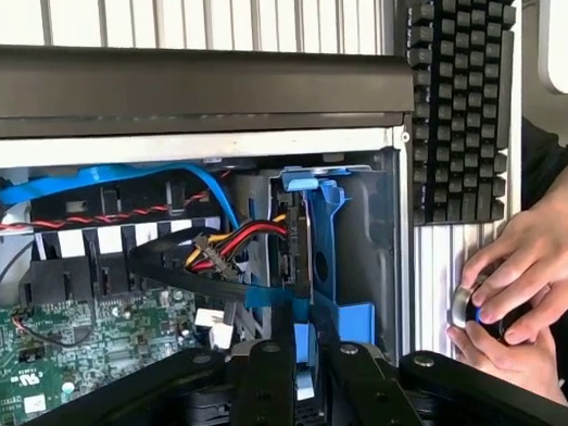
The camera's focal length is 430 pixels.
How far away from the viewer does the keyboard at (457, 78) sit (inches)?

15.3in.

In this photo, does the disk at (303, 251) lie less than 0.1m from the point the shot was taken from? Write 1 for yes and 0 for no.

0

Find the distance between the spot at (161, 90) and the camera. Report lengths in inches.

6.9in.

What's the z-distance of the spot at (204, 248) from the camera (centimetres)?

17.4cm.

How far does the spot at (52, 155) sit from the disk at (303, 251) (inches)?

5.0in.

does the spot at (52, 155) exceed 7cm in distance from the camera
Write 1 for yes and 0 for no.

1

